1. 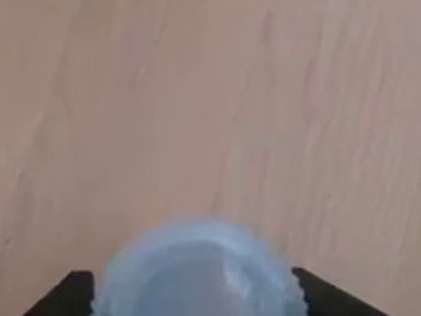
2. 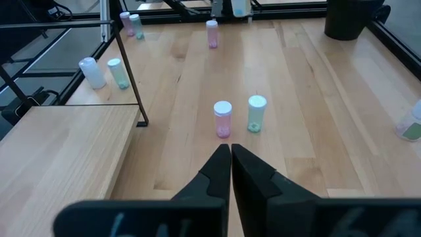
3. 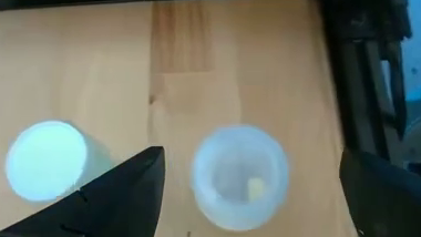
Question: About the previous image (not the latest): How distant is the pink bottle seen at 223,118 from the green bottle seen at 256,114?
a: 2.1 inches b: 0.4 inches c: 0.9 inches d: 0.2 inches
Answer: a: 2.1 inches

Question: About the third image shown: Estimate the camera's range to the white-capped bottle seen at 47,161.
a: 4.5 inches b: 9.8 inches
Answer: a: 4.5 inches

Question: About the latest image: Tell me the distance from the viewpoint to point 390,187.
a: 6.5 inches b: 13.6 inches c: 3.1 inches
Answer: c: 3.1 inches

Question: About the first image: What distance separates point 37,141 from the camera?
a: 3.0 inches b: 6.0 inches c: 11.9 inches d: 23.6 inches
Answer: b: 6.0 inches

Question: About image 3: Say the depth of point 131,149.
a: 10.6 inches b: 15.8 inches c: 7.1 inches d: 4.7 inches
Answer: c: 7.1 inches

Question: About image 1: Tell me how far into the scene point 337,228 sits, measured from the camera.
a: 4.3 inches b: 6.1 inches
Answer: b: 6.1 inches

